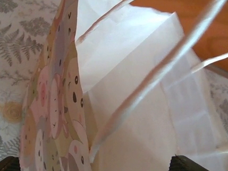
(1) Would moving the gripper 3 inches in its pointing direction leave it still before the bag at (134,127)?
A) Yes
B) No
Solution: A
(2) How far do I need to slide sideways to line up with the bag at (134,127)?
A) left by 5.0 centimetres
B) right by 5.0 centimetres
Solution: B
